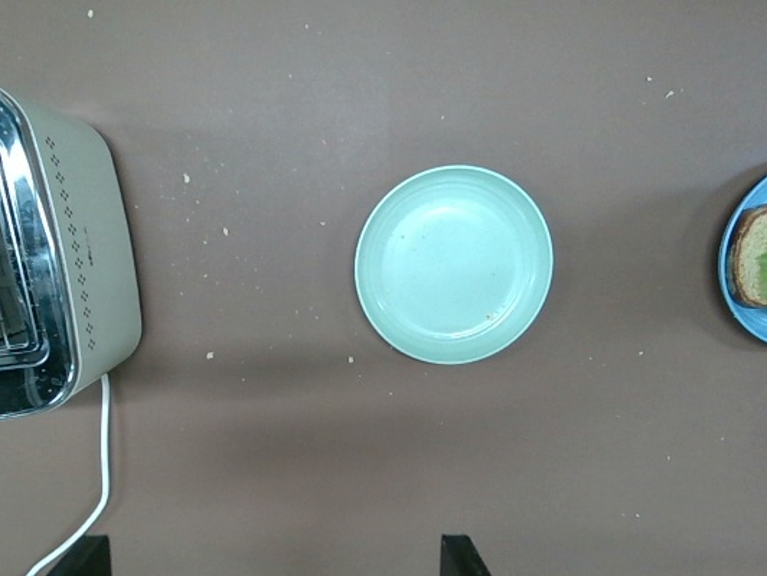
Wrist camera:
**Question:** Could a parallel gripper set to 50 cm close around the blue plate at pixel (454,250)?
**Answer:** Yep

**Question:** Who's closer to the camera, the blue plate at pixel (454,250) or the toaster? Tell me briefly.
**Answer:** The toaster is in front.

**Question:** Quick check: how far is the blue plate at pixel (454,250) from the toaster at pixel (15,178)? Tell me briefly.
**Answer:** Somewhere around 39.7 cm.

